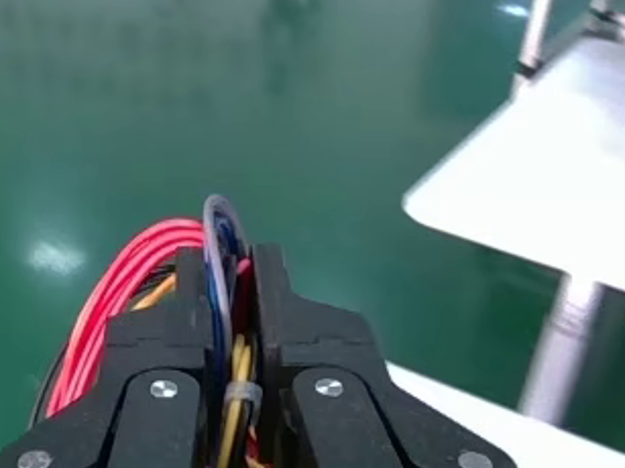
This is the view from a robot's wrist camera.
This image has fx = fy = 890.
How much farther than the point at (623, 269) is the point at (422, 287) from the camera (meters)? The camera's distance to the point at (422, 287) is greater than its distance to the point at (623, 269) by 1.05 meters.
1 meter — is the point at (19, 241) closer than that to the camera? no
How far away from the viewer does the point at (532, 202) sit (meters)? In camera coordinates, the point at (532, 202) has a depth of 1.61 meters.
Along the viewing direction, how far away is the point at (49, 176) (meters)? The picture puts the point at (49, 176) at a depth of 2.67 meters.
